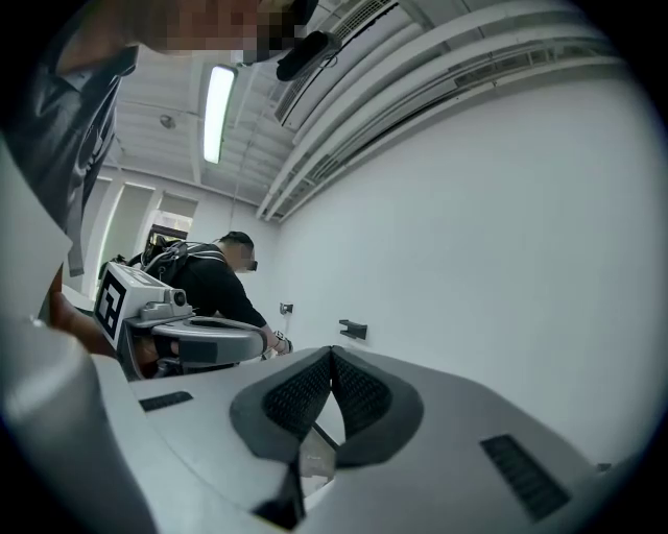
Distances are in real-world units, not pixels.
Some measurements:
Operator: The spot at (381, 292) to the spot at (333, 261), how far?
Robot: About 0.57 meters apart.
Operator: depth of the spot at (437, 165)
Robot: It's 0.74 meters away.
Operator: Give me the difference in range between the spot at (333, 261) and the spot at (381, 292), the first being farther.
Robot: About 0.45 meters.
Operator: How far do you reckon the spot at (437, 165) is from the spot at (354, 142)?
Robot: That's roughly 0.83 meters.
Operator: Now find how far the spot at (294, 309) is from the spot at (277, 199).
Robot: approx 1.58 meters
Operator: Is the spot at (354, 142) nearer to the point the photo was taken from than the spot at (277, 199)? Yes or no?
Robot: Yes.
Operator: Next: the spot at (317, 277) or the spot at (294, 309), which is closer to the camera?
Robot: Should be the spot at (317, 277).
